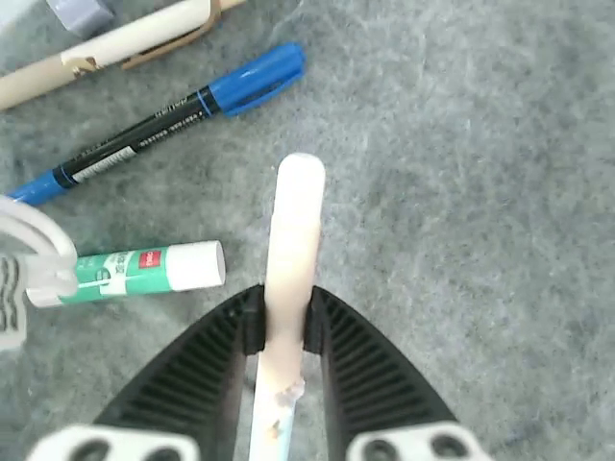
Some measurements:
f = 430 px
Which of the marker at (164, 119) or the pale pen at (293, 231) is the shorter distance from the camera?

The pale pen

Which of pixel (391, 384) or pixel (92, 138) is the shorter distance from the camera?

Pixel (391, 384)

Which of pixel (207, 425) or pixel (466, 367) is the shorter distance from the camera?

Pixel (207, 425)

